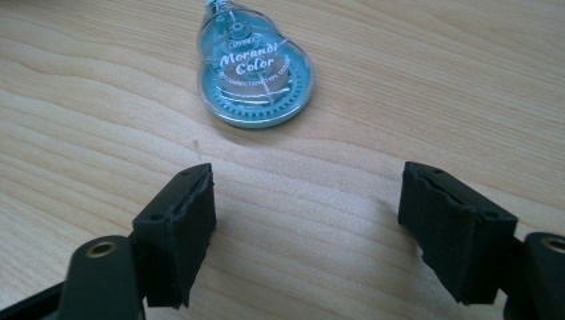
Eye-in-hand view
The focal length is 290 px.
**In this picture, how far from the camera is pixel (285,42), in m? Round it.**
0.13 m

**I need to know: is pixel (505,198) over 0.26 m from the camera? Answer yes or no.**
no

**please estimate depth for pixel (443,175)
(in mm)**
80 mm

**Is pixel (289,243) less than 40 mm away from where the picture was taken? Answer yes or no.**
no

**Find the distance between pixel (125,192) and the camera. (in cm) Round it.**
11 cm

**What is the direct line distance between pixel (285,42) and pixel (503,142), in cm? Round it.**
11 cm

